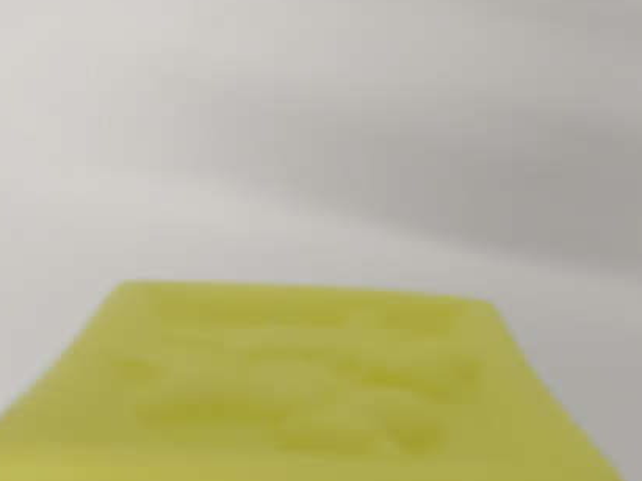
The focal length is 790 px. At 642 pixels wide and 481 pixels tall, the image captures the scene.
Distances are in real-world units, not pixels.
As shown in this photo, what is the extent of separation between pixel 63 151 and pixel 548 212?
0.216 metres

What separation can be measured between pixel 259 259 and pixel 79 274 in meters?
0.083

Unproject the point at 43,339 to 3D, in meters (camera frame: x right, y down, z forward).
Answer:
(-0.131, 0.046, 0.368)

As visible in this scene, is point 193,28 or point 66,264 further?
point 66,264

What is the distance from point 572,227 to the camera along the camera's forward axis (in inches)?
14.13

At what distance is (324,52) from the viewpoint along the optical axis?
341mm

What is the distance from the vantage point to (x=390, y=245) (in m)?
0.360

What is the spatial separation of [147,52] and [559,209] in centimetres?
19.1

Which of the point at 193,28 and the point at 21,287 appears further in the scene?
the point at 21,287

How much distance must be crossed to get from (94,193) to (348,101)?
0.390 ft

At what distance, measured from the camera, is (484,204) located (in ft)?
1.168

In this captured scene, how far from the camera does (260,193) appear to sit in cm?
35.4

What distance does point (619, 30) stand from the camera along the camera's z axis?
34.0 centimetres

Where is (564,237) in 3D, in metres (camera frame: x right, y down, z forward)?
(0.109, -0.001, 0.360)

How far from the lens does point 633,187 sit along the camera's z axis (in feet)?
1.164

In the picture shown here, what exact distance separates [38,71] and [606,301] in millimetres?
271

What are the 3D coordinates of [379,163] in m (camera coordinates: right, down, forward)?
(0.026, -0.033, 0.351)

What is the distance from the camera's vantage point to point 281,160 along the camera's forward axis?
35.1cm

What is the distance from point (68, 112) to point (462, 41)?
0.170 metres

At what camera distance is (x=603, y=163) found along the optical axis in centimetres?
35.2
